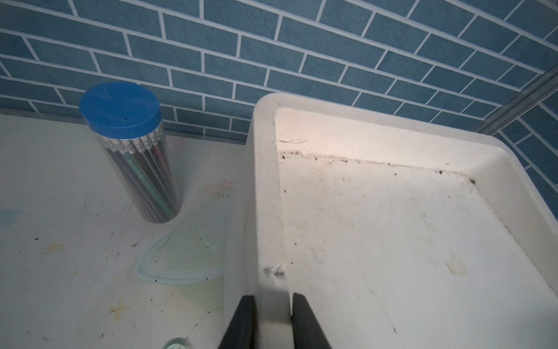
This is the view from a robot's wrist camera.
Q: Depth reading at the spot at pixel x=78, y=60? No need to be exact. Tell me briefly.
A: 344 millimeters, roughly.
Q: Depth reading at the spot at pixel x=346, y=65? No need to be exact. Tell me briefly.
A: 384 millimeters, roughly.
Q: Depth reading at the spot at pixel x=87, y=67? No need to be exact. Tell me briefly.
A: 354 millimeters, roughly.
